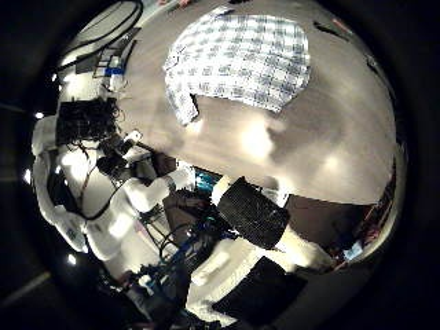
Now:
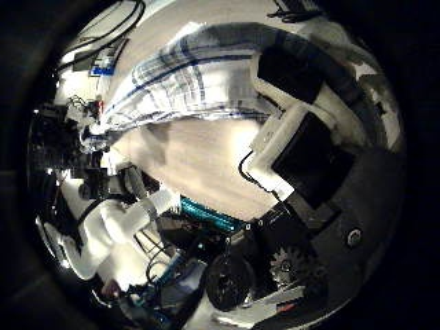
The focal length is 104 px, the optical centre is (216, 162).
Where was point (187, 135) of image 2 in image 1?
[204, 119]
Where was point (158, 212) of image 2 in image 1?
[177, 187]
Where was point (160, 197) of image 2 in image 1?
[178, 173]
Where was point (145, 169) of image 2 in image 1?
[165, 151]
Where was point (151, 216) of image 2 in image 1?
[171, 190]
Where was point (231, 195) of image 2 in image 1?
[237, 161]
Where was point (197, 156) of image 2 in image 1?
[211, 133]
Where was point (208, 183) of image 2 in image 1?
[219, 153]
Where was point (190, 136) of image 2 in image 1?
[206, 119]
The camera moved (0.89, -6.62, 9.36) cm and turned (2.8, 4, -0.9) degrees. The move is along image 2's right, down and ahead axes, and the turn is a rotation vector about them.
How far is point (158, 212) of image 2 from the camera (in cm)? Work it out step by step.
Same point in image 1: (177, 187)
Lens distortion: too large to triangulate
Depth ≈ 37.0 cm
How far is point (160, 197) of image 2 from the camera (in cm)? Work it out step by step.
Same point in image 1: (178, 173)
Lens distortion: too large to triangulate
Depth ≈ 40.3 cm
